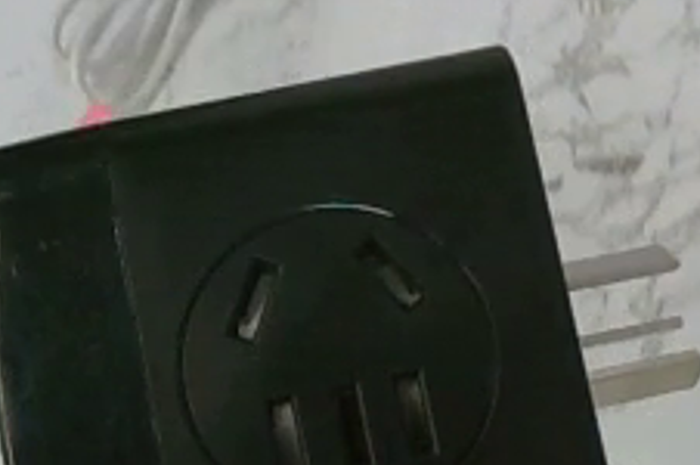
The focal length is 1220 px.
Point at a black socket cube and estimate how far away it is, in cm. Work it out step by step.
Location: (301, 435)
Opposite edges: (3, 440), (574, 326)
Size in the image = √((574 - 3)² + (440 - 326)²) = 582 px
Actual size ≈ 5.8 cm
Distance = focal length × actual size / size in the image = 1220 × 5.8 / 582 = 12.2 cm
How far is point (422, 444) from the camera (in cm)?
12.1
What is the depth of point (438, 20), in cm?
51.4
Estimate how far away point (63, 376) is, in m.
0.122
